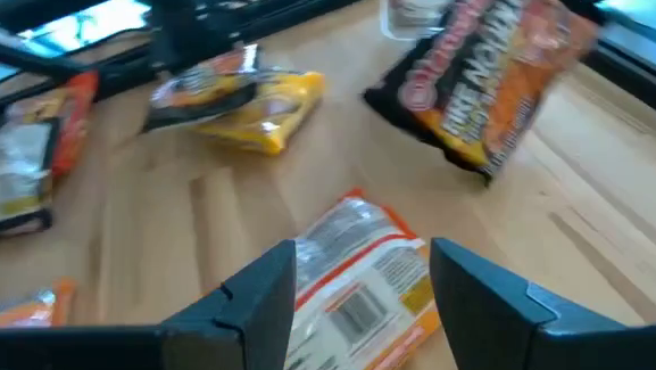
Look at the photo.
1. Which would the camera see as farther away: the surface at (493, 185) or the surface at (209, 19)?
the surface at (209, 19)
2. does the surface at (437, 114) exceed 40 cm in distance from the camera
no
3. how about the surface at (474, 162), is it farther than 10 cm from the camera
yes
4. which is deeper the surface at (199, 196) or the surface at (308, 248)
the surface at (199, 196)
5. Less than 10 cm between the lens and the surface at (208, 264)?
no
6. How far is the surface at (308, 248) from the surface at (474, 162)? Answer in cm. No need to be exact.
14 cm
